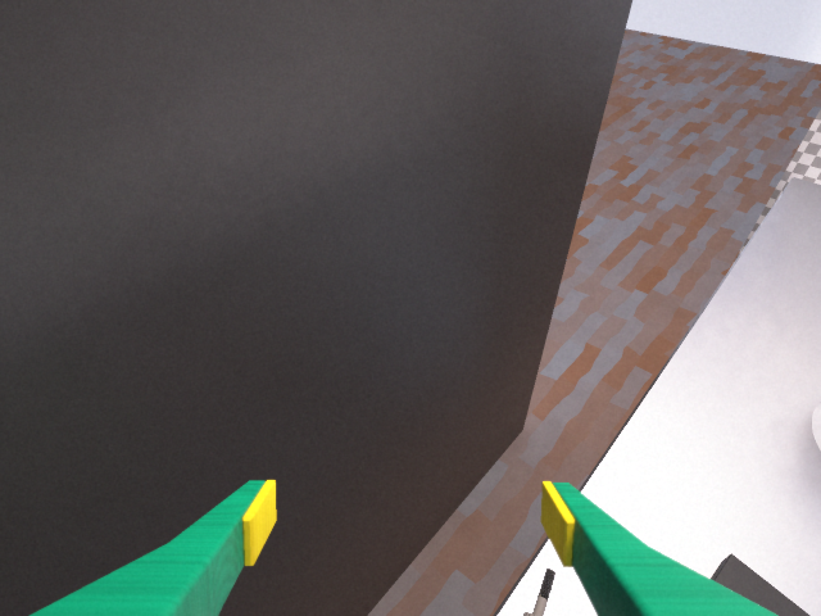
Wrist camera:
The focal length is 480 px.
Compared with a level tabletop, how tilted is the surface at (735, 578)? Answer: 0°
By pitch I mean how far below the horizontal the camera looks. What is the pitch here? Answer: 45°
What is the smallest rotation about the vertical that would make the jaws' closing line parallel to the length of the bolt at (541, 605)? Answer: 62°
